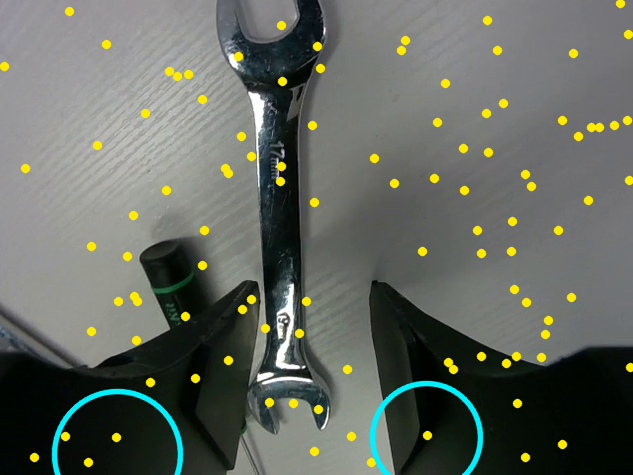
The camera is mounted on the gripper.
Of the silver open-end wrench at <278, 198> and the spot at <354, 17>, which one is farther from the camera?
silver open-end wrench at <278, 198>
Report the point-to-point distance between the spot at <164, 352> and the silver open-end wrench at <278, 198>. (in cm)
7.1
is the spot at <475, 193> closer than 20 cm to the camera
yes
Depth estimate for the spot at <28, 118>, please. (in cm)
14.0
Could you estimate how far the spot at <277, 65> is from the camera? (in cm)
12.1
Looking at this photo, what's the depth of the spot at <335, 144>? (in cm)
13.2
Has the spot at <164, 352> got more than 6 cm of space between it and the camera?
yes
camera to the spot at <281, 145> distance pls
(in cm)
13.1
